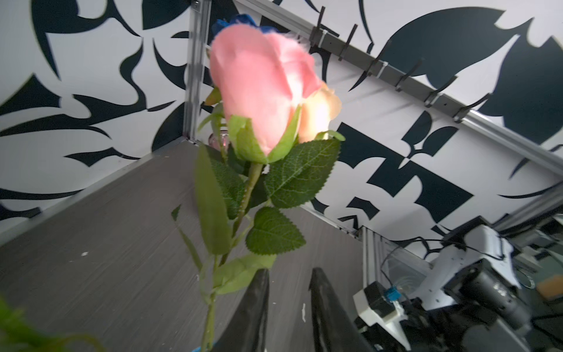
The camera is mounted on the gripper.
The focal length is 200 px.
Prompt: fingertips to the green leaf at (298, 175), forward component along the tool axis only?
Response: 4.8 centimetres forward.

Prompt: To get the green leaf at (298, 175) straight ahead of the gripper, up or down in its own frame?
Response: Up.

